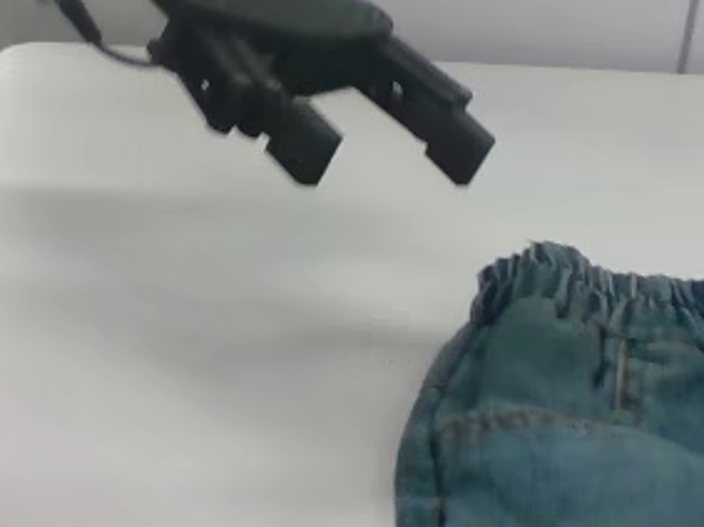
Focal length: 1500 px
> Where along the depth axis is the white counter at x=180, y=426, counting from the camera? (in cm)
Approximately 47.0 cm.
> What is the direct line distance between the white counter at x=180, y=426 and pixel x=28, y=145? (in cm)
Approximately 24.5 cm.
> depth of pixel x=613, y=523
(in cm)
Approximately 43.6 cm.
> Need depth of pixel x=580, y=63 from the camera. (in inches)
Approximately 33.2 in.
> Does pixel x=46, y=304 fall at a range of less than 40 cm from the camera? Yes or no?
No.
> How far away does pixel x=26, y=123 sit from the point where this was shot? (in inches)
Approximately 27.3 in.
